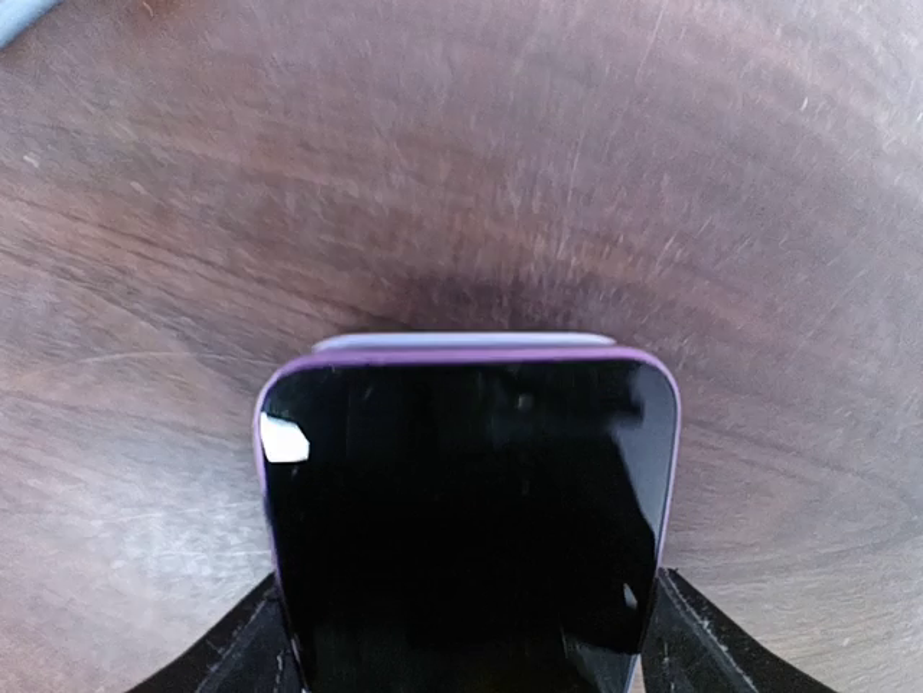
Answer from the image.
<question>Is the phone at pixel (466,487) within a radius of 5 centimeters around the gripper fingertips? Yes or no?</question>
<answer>yes</answer>
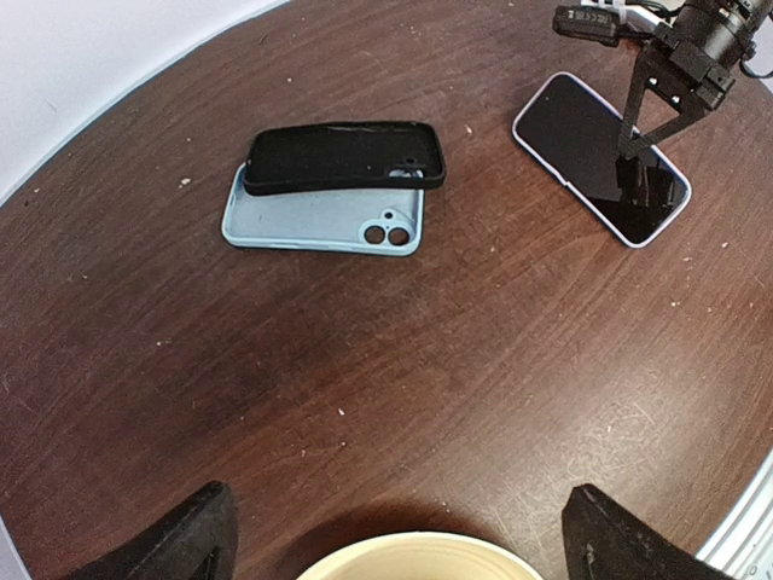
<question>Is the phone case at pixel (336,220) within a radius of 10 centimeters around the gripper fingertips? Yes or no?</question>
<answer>no</answer>
